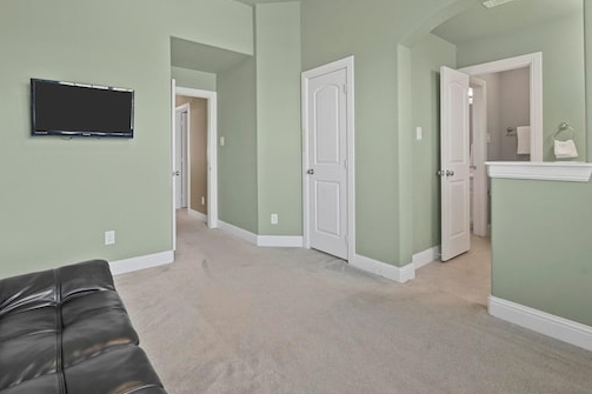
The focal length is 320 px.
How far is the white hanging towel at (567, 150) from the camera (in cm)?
328.3
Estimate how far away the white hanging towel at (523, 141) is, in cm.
407.4
